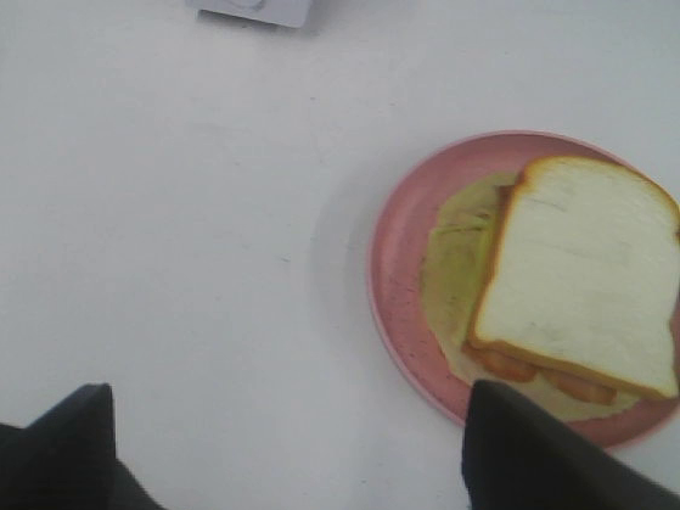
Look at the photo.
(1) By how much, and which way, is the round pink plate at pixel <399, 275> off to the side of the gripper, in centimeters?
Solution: right 7.7
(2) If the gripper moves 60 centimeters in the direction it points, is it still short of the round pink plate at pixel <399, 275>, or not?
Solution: No
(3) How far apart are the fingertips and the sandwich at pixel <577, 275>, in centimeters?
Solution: 27.9
